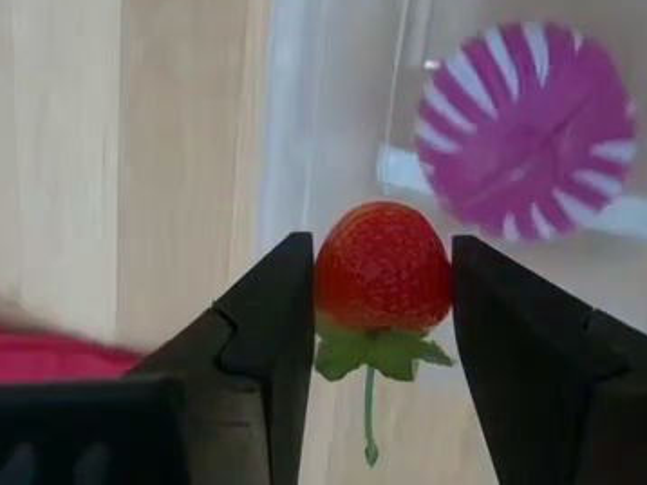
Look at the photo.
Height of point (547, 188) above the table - 0.043 m.
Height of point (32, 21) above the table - 0.000 m.
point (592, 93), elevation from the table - 0.042 m.
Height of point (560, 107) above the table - 0.044 m.
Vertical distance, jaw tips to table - 0.078 m.
